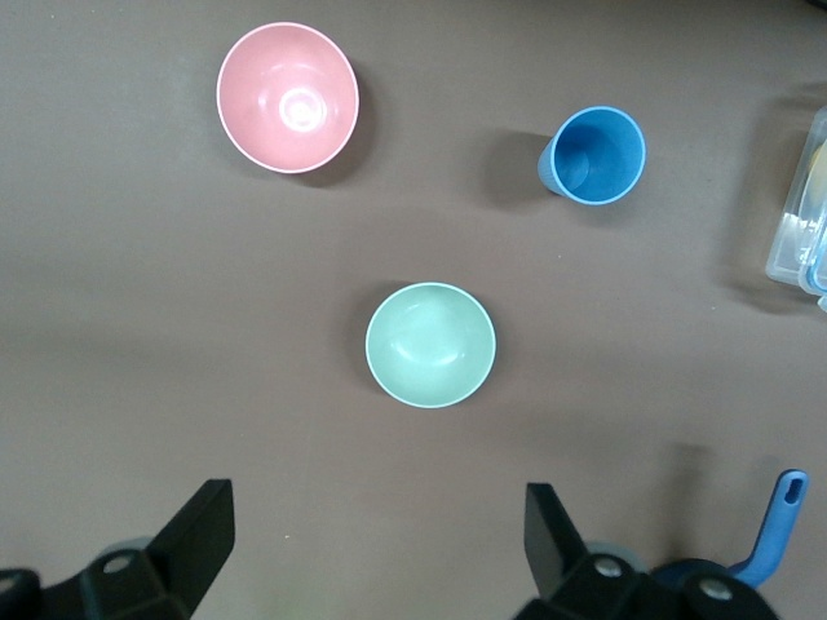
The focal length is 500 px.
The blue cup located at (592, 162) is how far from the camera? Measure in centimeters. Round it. Approximately 53 centimeters.
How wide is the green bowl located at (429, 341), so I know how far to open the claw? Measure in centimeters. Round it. Approximately 14 centimeters.
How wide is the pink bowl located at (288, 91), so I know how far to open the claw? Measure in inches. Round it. Approximately 5 inches.
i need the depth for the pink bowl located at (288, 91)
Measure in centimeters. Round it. Approximately 51 centimeters.
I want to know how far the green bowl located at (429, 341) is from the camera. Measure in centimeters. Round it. Approximately 57 centimeters.
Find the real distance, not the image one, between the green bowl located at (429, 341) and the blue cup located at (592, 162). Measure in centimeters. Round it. Approximately 26 centimeters.
